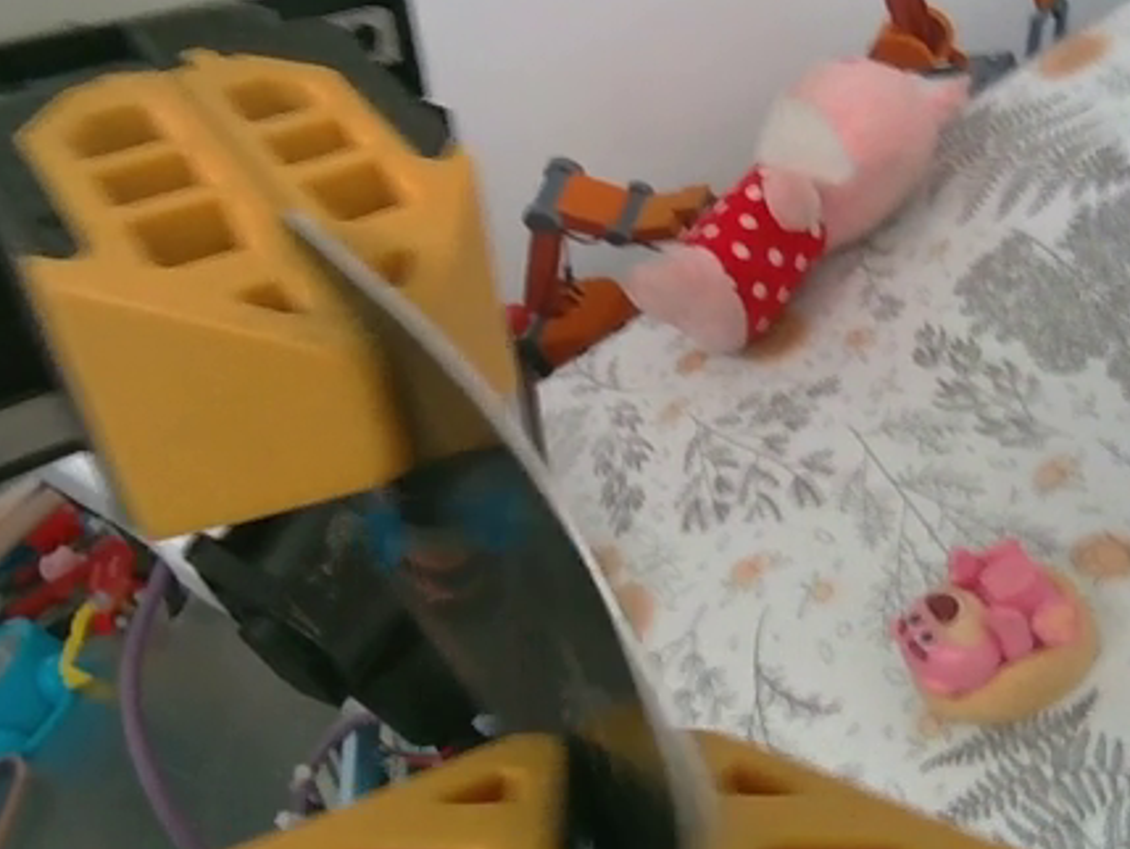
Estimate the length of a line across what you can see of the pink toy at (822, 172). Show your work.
True span: about 17.8 cm
Endpoints: (684, 333), (908, 73)
Apparent span = sqrt((908 - 684)^2 + (333 - 73)^2) = 343 px
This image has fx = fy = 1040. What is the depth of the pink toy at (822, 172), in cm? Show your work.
Distance = focal length * true span / apparent span = 1040 * 17.8 / 343 = 54.0 cm
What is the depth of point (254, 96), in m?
0.13
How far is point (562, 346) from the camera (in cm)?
75.5
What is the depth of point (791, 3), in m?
0.65
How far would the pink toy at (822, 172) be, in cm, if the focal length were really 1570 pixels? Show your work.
Distance = focal length * true span / apparent span = 1570 * 17.8 / 343 = 81.5 cm
